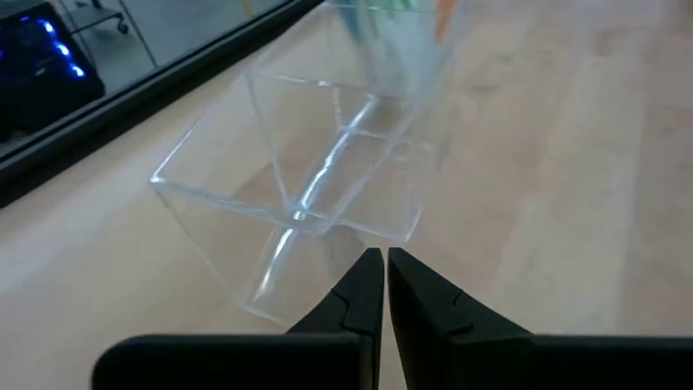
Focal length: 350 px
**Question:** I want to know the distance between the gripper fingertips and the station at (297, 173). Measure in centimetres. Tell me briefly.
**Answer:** 11.4 cm away.

